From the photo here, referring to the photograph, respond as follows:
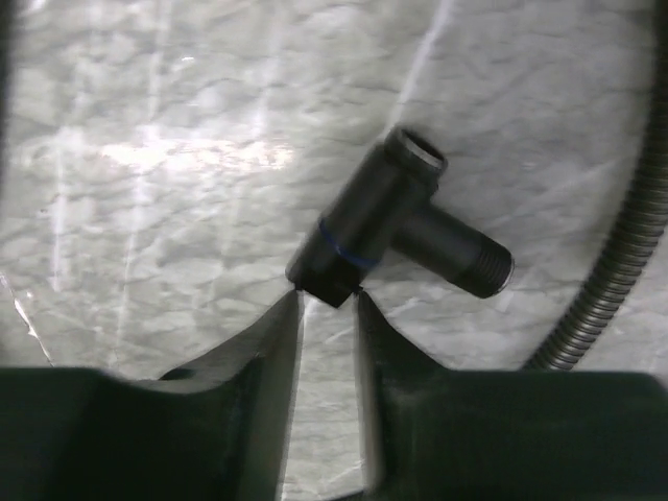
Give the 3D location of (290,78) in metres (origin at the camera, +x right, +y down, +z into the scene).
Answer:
(-0.016, -0.053, 0.127)

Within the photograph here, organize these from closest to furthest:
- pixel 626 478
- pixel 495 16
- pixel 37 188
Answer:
1. pixel 626 478
2. pixel 495 16
3. pixel 37 188

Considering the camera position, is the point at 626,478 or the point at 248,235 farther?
the point at 248,235

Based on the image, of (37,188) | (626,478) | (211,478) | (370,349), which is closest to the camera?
(626,478)

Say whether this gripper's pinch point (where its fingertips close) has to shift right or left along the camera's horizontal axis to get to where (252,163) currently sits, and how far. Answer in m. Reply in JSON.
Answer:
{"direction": "left", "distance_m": 0.026}

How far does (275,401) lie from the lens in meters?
0.096

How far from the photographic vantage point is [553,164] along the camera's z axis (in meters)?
0.136

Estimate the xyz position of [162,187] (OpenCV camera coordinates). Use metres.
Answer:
(-0.065, -0.022, 0.148)

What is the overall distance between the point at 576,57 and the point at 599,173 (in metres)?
0.040

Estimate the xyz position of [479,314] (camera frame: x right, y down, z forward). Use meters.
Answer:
(0.057, 0.028, 0.171)

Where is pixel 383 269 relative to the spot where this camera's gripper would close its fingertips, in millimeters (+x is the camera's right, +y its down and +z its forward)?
(22, -10, 13)

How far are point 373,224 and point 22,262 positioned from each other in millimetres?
150

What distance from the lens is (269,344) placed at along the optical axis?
0.093m

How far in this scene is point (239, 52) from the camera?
124 millimetres

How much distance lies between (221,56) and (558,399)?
0.420ft

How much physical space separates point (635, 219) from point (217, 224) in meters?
0.148

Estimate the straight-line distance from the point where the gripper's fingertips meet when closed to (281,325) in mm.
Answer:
43

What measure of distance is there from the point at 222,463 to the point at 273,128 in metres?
0.103

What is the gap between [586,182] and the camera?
0.138m

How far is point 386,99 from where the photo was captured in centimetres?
12.8

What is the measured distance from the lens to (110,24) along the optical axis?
121 millimetres

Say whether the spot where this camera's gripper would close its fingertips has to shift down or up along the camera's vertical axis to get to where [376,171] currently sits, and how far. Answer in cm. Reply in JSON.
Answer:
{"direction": "up", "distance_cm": 4.2}

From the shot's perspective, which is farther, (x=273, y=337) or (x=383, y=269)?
(x=383, y=269)

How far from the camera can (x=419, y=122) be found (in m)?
0.132

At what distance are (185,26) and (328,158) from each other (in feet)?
0.190

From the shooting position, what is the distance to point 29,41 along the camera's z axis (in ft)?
0.409

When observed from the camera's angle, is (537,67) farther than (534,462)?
Yes
